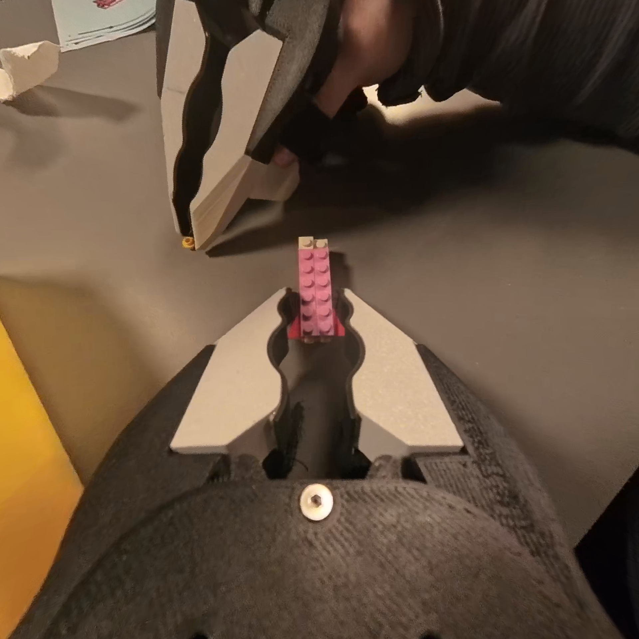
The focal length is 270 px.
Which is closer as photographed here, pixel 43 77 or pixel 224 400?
pixel 224 400

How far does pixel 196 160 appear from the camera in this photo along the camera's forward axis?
143mm

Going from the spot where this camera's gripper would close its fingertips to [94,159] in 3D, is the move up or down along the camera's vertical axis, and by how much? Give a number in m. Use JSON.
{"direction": "up", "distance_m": 0.094}

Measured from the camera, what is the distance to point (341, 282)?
0.158m

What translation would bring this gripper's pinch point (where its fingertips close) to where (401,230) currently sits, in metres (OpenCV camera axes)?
(0.051, -0.041, 0.015)

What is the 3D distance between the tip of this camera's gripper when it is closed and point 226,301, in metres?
0.054

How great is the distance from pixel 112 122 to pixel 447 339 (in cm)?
27.2

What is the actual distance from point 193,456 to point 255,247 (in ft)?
0.421

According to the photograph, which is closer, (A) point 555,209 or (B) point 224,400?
(B) point 224,400

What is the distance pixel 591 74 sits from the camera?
0.145 metres

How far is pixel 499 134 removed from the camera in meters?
0.188

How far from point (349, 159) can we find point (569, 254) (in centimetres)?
14.9

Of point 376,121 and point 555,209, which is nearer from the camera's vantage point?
point 555,209

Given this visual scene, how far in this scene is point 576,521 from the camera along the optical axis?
0.122 metres

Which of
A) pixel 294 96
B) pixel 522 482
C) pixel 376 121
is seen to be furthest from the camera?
pixel 376 121

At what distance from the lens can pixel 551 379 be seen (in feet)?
0.461

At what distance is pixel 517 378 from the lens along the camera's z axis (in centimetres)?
14.1

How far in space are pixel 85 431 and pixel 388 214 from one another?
0.206 metres

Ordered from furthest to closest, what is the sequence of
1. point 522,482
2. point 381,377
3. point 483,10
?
point 483,10 > point 381,377 > point 522,482

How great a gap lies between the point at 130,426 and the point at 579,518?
187mm

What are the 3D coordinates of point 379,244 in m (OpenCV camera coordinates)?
(0.037, -0.046, 0.165)

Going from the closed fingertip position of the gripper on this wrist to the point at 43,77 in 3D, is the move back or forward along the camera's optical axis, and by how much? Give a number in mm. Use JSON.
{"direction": "forward", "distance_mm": 31}

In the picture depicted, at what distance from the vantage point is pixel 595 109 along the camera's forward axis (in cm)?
16.3

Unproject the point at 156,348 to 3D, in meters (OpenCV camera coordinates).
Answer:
(-0.089, 0.016, 0.147)

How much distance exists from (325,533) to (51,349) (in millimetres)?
180

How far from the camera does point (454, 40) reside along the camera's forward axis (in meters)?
0.133

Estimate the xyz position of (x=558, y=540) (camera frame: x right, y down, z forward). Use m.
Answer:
(0.044, 0.040, 0.049)
